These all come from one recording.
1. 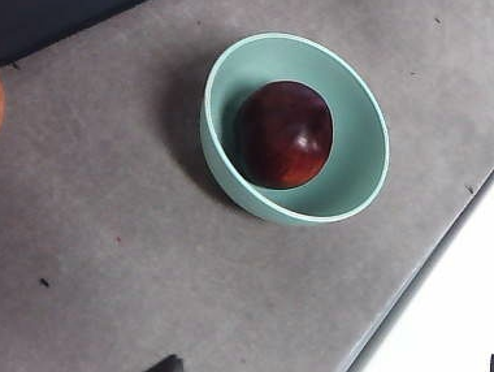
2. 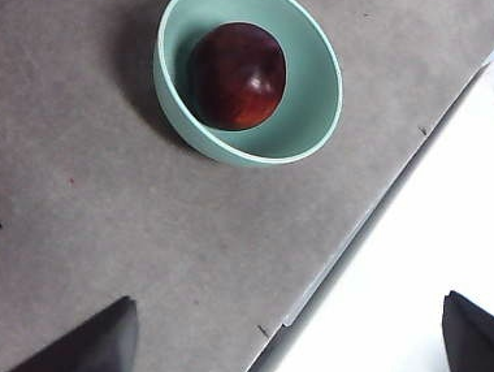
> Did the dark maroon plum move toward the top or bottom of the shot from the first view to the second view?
top
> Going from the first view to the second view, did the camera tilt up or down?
down
